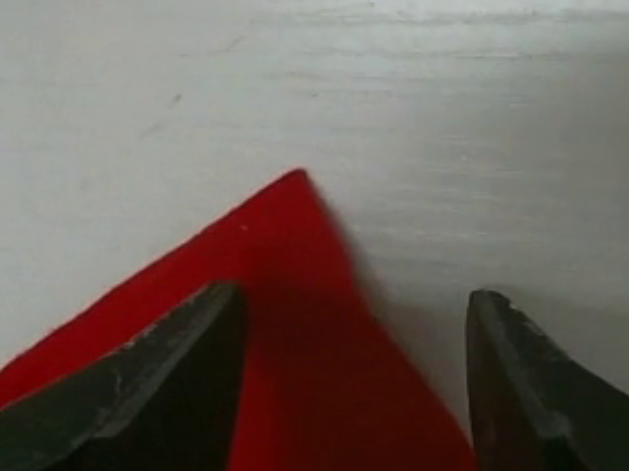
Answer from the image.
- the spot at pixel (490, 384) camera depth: 11.8 cm
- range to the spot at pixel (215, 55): 15.6 cm
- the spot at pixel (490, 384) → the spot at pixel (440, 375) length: 3.6 cm
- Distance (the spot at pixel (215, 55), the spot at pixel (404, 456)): 7.9 cm
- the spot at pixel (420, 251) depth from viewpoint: 15.2 cm
